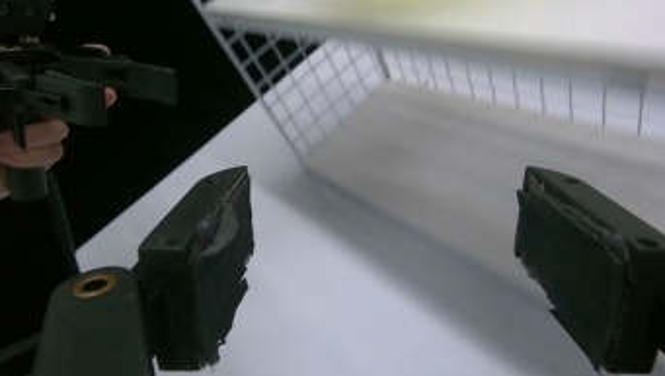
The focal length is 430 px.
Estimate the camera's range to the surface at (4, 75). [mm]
The depth of the surface at (4, 75) is 253 millimetres.
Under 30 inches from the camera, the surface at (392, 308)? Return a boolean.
True
